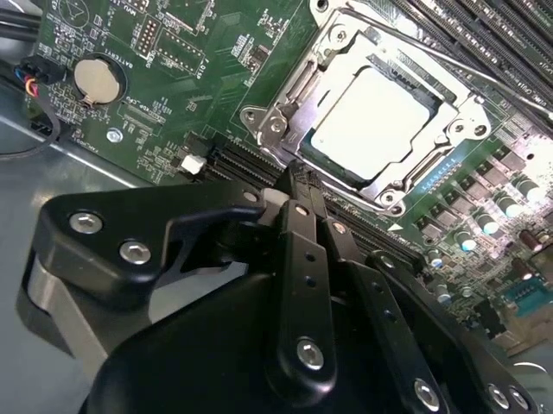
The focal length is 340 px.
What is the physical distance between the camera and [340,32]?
13.7 cm

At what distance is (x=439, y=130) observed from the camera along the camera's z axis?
0.510 ft

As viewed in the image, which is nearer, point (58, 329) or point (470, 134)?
point (58, 329)

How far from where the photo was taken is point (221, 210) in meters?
0.098

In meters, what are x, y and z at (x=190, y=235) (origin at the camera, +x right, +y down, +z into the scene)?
(-0.023, 0.008, 0.093)

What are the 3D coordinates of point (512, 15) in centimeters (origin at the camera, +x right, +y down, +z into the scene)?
(9.4, -7.5, 13.3)

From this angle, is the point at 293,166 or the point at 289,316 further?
the point at 293,166

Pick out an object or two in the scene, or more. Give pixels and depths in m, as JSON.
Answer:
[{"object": "thin metal locking lever", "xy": [298, 86], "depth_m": 0.149}, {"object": "chip", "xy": [376, 116], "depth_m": 0.152}, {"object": "green board", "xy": [174, 78], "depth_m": 0.155}]

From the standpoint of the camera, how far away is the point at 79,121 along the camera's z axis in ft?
0.554

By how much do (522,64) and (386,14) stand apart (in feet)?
0.207

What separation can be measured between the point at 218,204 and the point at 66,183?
102 millimetres

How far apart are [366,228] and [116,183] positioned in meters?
0.137

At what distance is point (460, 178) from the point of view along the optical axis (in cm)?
17.6

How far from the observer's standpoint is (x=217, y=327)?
0.067 m

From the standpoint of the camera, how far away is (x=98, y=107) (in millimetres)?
164

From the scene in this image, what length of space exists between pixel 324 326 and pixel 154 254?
0.038 m

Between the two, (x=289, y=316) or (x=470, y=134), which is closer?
(x=289, y=316)

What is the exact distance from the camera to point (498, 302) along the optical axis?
0.224m
